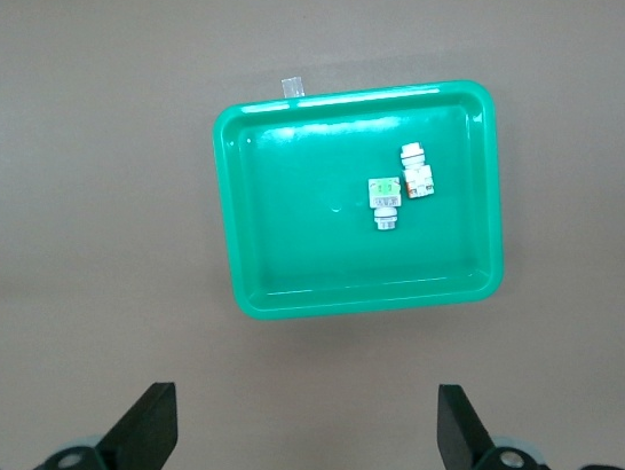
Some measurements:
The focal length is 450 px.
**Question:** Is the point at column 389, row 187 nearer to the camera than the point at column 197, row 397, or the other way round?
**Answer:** point at column 389, row 187

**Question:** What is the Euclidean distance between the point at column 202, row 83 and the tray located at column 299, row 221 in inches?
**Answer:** 8.2

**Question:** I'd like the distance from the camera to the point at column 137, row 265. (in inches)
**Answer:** 23.5

